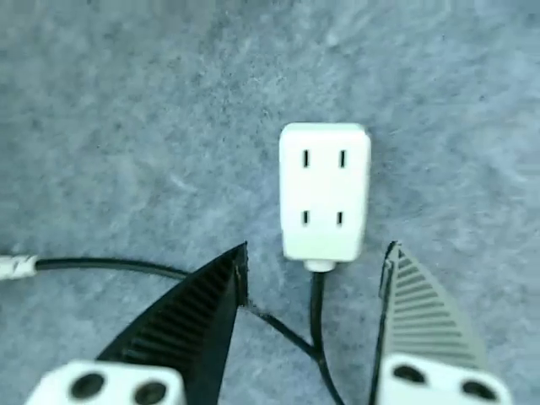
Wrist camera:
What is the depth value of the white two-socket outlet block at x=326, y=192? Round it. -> Somewhere near 5 in.
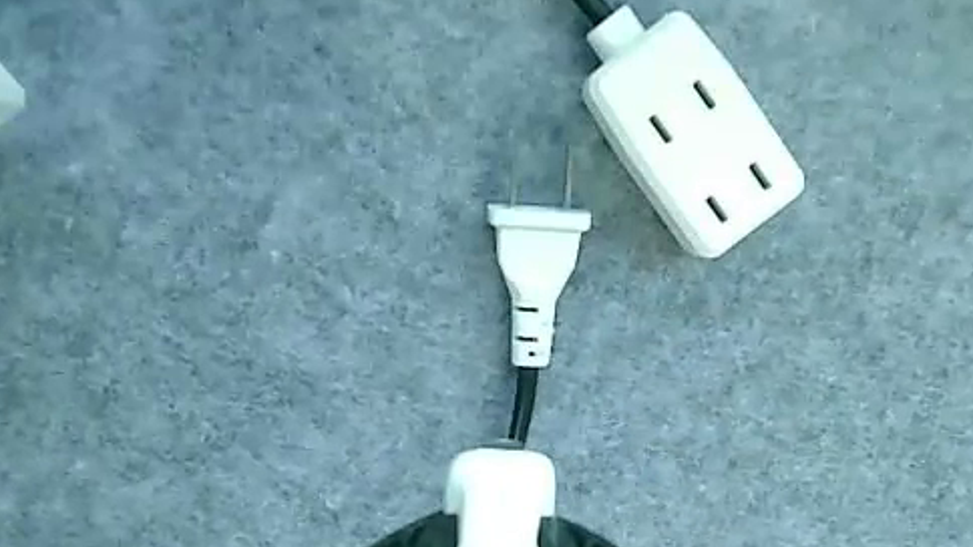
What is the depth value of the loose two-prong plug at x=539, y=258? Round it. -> Somewhere near 8 in.
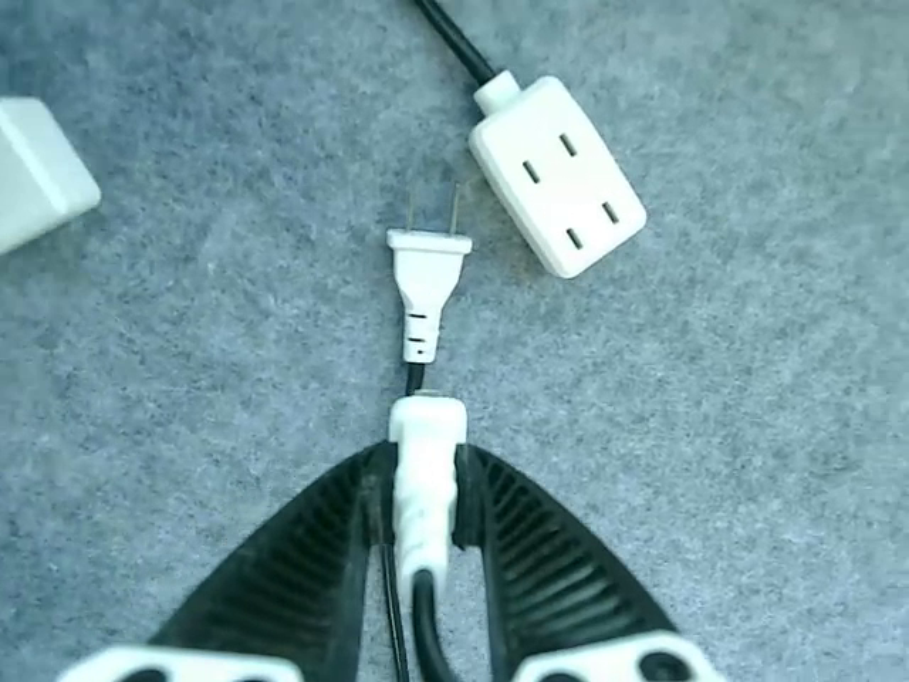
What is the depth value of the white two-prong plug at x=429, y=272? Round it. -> Somewhere near 7 in.
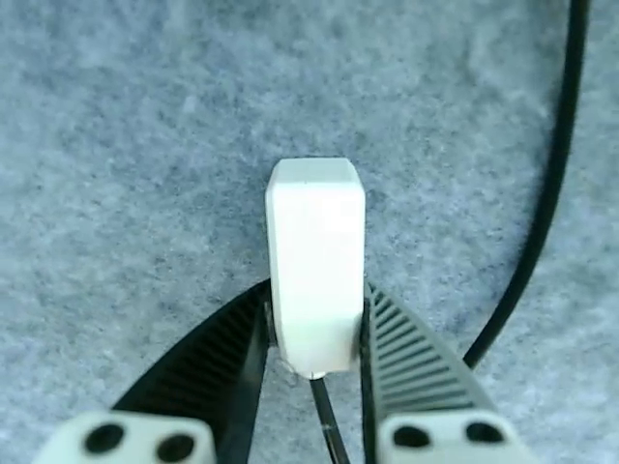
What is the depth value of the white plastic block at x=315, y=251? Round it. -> Somewhere near 4 in.
